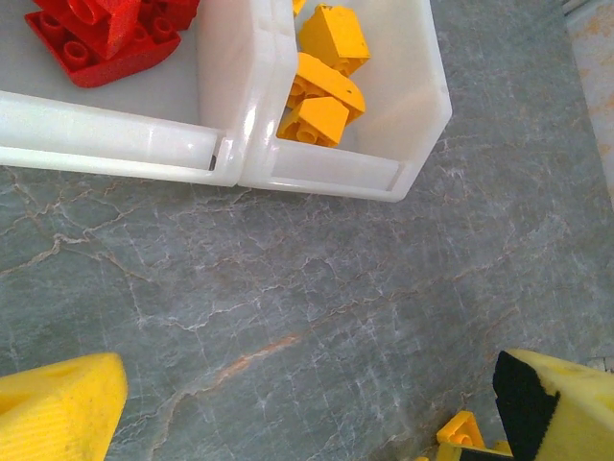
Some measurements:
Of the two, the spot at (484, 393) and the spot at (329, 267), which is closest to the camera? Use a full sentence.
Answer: Depth-wise, of the spot at (484, 393) and the spot at (329, 267), the nearer is the spot at (329, 267).
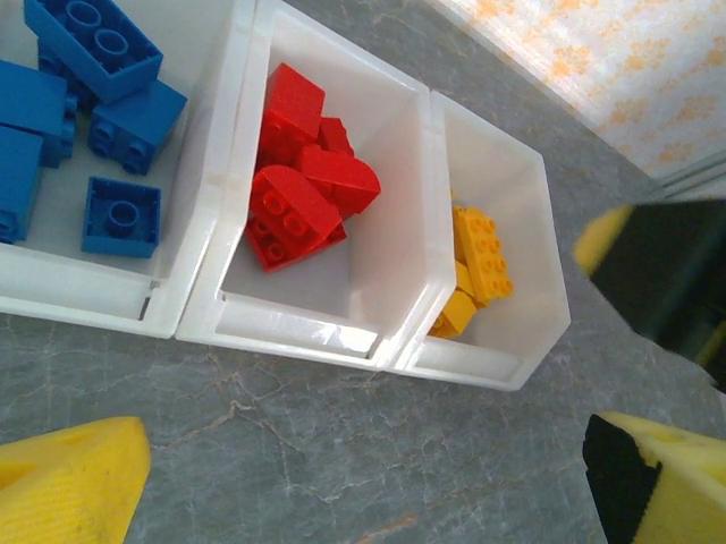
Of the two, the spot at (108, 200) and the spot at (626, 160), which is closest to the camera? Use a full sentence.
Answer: Depth-wise, of the spot at (108, 200) and the spot at (626, 160), the nearer is the spot at (108, 200).
